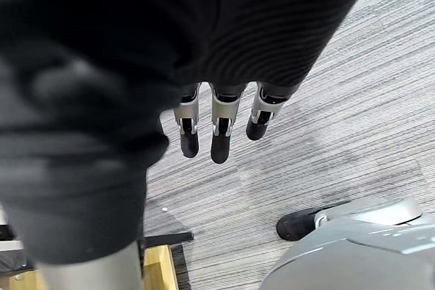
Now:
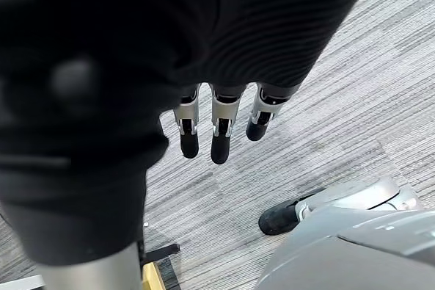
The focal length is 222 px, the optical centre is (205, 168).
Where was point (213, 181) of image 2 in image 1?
[237, 178]
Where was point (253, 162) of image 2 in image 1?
[280, 165]
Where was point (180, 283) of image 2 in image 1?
[189, 270]
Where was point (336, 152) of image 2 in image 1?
[370, 167]
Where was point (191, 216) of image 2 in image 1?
[209, 209]
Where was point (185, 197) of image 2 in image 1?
[206, 189]
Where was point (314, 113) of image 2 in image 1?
[353, 123]
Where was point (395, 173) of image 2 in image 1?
[430, 198]
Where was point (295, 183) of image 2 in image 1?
[321, 193]
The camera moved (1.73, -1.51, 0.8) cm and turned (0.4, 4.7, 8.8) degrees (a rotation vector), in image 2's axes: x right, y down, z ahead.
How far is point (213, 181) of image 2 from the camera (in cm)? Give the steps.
Match in image 1: (237, 178)
Lens distortion: small
Corrected for the turn = (237, 178) rotated by (-0.4, -4.7, -8.8) degrees = (220, 176)
Parallax in x = 220 - 213 = 7 px, too small to triangulate
Depth by eye ≈ 61.0 cm
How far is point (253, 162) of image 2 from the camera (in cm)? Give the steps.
Match in image 1: (280, 165)
Lens distortion: small
Corrected for the turn = (280, 165) rotated by (-0.4, -4.7, -8.8) degrees = (259, 157)
Parallax in x = 259 - 253 = 6 px, too small to triangulate
Depth by eye ≈ 57.8 cm
